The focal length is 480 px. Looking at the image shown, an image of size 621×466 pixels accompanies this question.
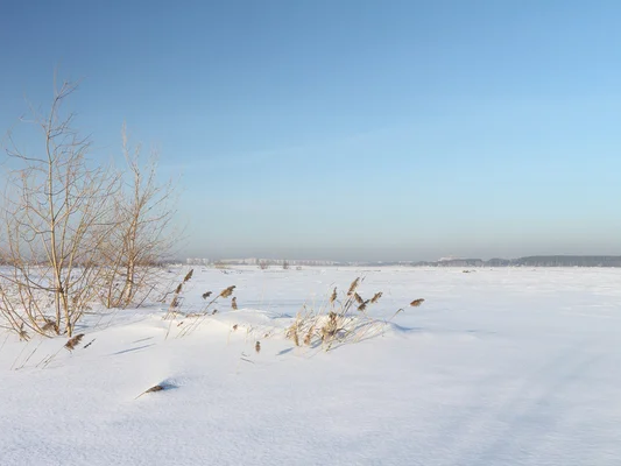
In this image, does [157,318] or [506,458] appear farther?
[157,318]

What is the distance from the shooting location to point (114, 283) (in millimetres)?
5826

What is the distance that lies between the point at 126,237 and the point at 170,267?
1.32 m

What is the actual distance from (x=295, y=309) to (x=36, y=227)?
11.8ft

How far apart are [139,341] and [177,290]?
49 centimetres

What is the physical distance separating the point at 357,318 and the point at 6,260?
294 cm

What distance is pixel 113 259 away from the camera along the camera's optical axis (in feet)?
18.4

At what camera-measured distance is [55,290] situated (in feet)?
12.3

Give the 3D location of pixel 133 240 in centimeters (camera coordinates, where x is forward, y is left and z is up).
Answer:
(592, 221, -9)

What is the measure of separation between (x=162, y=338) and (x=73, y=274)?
1.28 meters

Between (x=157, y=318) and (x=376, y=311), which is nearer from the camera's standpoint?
(x=157, y=318)

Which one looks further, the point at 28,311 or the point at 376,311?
the point at 376,311

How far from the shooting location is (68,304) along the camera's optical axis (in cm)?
389

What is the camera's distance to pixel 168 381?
256cm

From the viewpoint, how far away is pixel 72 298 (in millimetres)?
3963

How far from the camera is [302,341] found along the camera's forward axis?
3.52 meters

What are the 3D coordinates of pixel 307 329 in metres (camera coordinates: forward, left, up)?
(3.71, 0.03, -0.74)

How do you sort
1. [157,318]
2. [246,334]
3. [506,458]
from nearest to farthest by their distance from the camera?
[506,458], [246,334], [157,318]

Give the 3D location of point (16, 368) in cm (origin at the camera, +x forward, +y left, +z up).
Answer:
(288, 178, -82)

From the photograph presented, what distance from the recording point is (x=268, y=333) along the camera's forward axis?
3616 millimetres

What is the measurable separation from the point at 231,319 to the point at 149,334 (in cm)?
65

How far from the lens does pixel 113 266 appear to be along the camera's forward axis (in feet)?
17.6

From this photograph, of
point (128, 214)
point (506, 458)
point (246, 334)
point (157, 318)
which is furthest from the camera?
point (128, 214)
